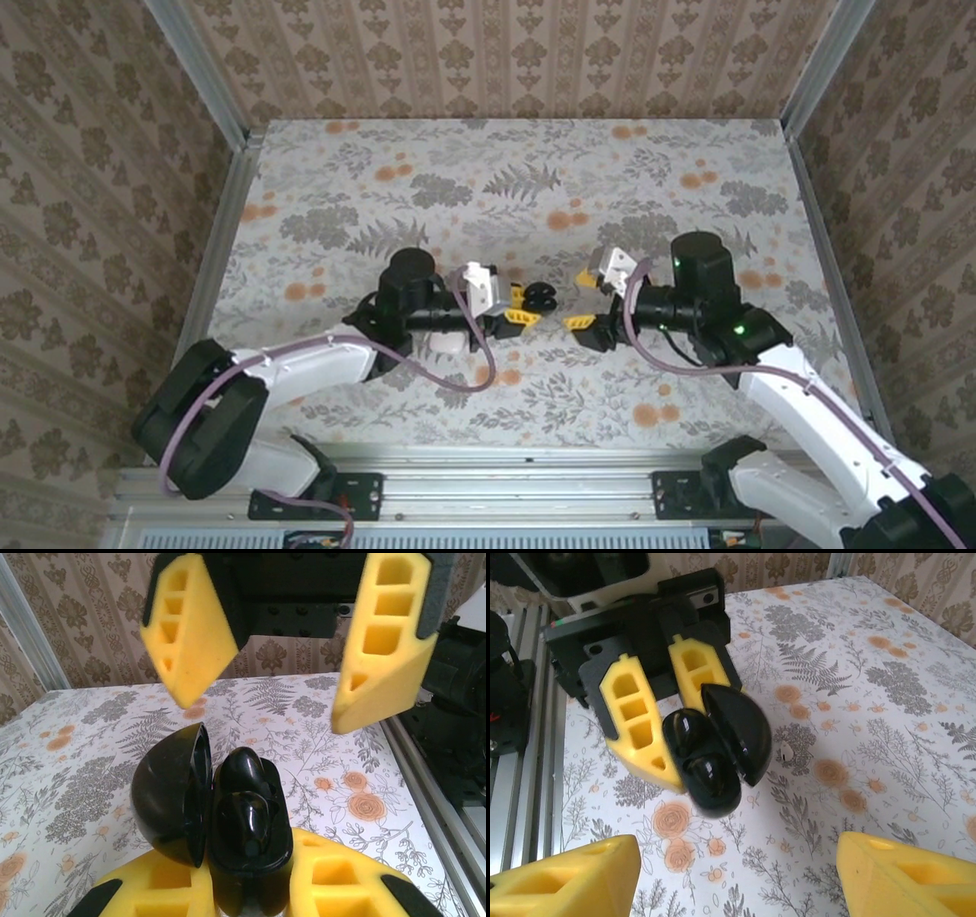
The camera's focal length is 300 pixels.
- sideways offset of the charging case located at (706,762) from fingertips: Left by 0.01 m.
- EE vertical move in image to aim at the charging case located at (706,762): Up.
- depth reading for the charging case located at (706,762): 0.11 m.
